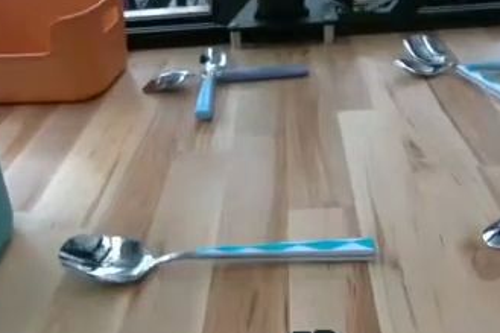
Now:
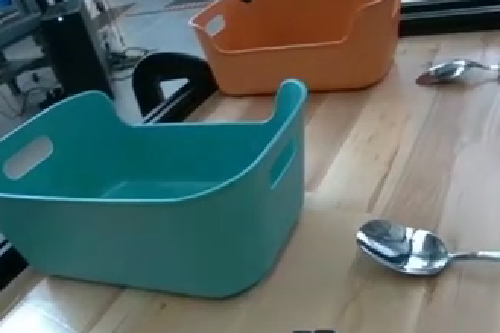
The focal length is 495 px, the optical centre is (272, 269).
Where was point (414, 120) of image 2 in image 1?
[136, 132]
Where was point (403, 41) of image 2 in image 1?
[134, 54]
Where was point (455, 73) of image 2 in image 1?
[177, 82]
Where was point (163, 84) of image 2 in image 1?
out of view
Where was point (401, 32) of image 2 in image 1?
[131, 45]
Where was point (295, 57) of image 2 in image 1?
[9, 70]
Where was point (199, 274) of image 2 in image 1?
out of view
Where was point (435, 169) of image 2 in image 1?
[150, 178]
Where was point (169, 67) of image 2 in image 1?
out of view
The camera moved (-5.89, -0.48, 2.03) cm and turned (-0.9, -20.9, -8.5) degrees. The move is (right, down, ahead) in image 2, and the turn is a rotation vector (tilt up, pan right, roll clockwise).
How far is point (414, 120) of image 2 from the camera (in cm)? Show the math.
Match in image 1: (136, 132)
Lens distortion: small
With the camera's turn undone = (136, 132) rotated by (0.9, 20.9, 8.5) degrees = (341, 122)
Shift in x = 341 - 414 = -73 px
Pixels from centre = 341 - 272 = 69 px
Depth = (focal length * move right - pixels from centre * move ahead) / shift = (495 * (-5.89) - 69 * 2.03) / (-73) = (-2915.55 - 140.07) / (-73) = -3055.62 / (-73) = 41.9 cm
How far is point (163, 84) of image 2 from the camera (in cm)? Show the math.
Match in image 1: out of view, so can't triangulate
Estimated depth ≈ 56.2 cm
